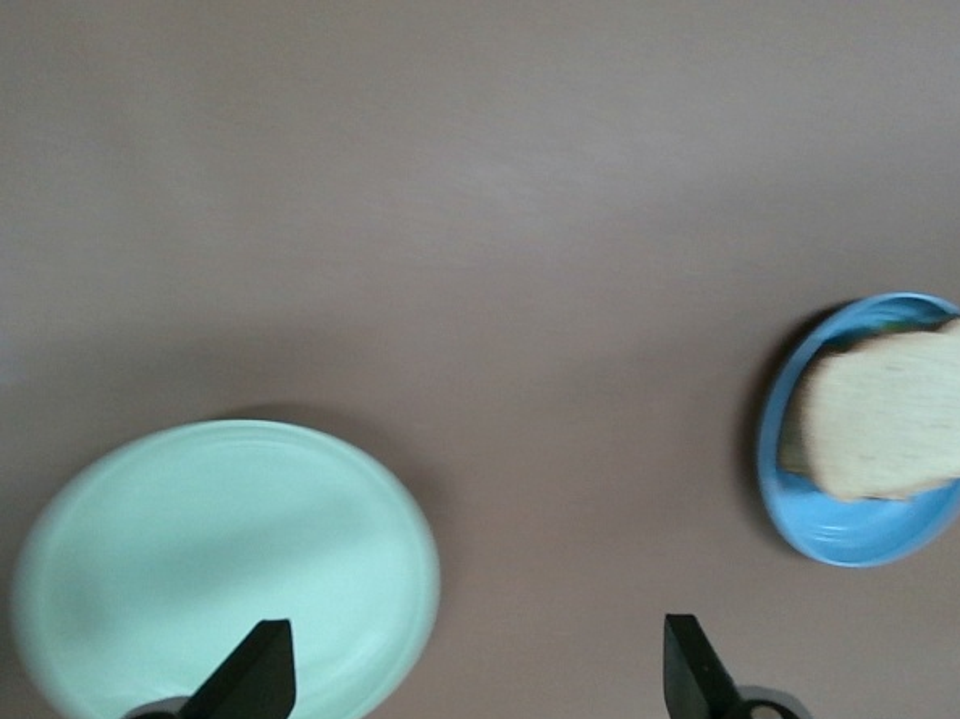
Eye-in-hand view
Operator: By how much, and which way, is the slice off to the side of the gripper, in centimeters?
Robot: right: 25.7
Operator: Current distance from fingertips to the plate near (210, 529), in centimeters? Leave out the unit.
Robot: 23.7
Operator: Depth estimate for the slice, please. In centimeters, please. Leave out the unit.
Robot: 41.0
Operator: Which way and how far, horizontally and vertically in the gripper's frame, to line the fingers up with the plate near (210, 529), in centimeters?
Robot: left: 16.0 / down: 2.6
